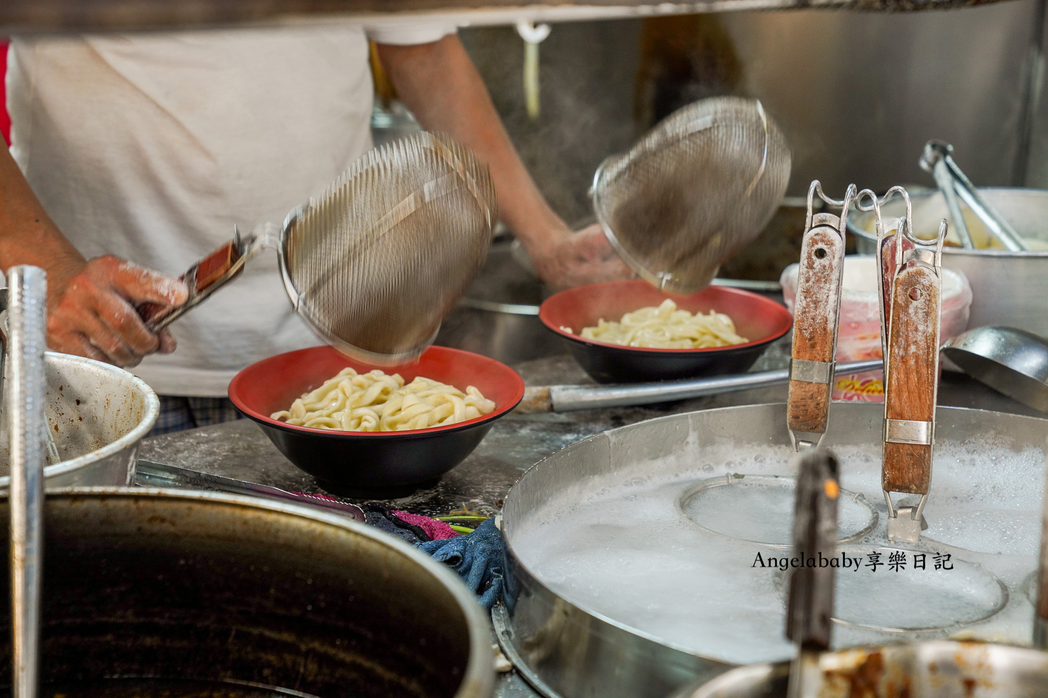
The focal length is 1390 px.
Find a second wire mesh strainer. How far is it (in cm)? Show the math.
Location: (694, 192)
Opposite edges: (623, 256), (769, 118)
Apparent size = √((769 − 623)² + (256 − 118)²) = 201 px
Physical size ≈ 16.5 cm
Distance = focal length × physical size / apparent size = 1390 × 16.5 / 201 = 114.1 cm
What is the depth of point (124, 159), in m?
1.21
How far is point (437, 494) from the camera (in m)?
0.97
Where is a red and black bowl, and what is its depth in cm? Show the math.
Location: (362, 447)
Opposite edges: (234, 403), (510, 409)
Apparent size = √((510 − 234)² + (409 − 403)²) = 276 px
Physical size ≈ 18.8 cm
Distance = focal length × physical size / apparent size = 1390 × 18.8 / 276 = 94.7 cm
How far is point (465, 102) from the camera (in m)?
1.37
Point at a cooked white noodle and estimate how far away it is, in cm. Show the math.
Location: (384, 404)
Opposite edges: (270, 414), (493, 402)
Apparent size = √((493 − 270)² + (414 − 402)²) = 223 px
Physical size ≈ 16.1 cm
Distance = focal length × physical size / apparent size = 1390 × 16.1 / 223 = 100.4 cm
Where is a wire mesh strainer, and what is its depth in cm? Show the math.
Location: (375, 248)
Opposite edges: (152, 327), (495, 198)
Apparent size = √((495 − 152)² + (327 − 198)²) = 366 px
Physical size ≈ 24.9 cm
Distance = focal length × physical size / apparent size = 1390 × 24.9 / 366 = 94.6 cm
